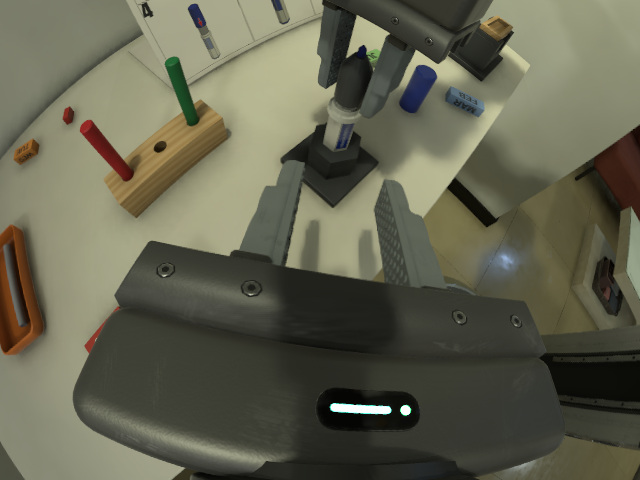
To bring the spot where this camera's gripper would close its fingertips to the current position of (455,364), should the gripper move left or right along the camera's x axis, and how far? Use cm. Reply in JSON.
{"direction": "right", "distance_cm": 1.8}

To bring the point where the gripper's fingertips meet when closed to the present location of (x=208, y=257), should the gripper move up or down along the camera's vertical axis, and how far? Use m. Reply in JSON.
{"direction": "down", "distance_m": 0.032}

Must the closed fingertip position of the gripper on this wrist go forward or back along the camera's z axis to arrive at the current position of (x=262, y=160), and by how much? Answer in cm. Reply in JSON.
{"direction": "forward", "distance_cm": 16.1}

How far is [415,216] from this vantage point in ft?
0.395

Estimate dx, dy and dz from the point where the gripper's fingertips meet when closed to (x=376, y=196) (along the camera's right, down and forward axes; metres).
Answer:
(0.052, -0.020, 0.164)

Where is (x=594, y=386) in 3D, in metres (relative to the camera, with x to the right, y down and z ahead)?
(0.492, 0.263, 0.299)

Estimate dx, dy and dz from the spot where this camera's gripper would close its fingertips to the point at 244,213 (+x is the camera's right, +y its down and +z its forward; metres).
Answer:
(-0.089, 0.001, 0.140)

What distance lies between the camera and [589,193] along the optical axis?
1.465 m

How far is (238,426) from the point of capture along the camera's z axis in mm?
38

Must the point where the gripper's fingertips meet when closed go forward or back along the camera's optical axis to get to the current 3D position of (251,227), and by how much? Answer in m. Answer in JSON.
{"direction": "back", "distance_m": 0.054}

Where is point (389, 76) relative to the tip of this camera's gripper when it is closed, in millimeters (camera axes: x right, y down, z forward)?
(33, -75, 9)

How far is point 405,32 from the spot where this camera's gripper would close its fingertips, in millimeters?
90

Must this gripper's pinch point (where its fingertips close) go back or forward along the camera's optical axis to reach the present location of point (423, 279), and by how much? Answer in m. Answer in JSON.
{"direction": "back", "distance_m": 0.059}

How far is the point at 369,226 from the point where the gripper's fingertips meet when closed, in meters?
0.159

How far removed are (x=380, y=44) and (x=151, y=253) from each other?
1.637ft

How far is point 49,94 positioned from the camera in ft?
0.978

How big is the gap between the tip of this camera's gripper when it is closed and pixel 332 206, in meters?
0.149

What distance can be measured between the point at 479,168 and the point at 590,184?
1.503 m

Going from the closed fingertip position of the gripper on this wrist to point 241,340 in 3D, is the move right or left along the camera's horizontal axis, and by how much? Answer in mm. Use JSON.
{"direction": "left", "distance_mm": 26}

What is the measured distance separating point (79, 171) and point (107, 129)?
0.229 ft
